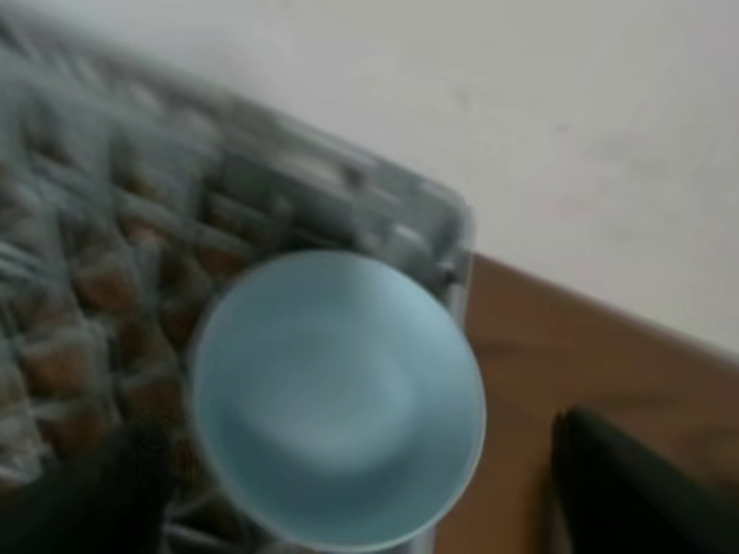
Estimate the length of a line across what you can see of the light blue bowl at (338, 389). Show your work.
Real size ≈ 12.3 cm
Edges: (228, 294), (445, 511)
Size in the image = √((445 − 228)² + (511 − 294)²) = 307 px
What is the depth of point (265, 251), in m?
0.388
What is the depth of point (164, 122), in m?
0.356
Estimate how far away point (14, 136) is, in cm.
35.5
